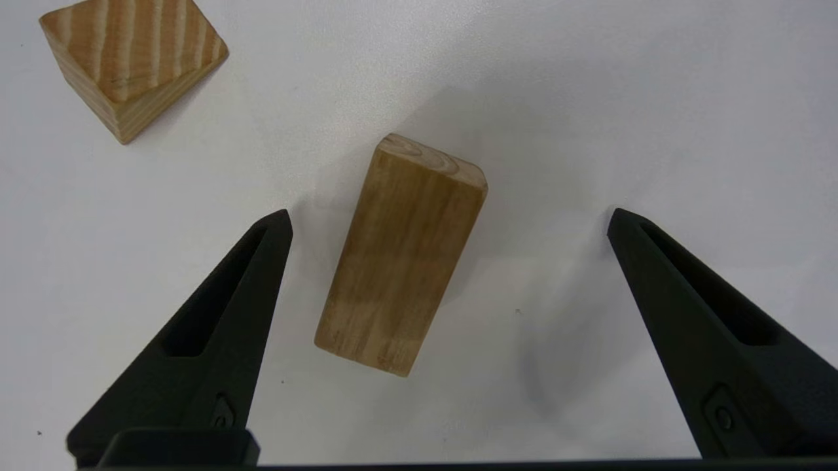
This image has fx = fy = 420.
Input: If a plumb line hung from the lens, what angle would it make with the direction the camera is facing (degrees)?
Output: 20
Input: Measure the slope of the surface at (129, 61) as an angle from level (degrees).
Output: 44
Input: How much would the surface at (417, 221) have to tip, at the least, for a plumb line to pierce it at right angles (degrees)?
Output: 1
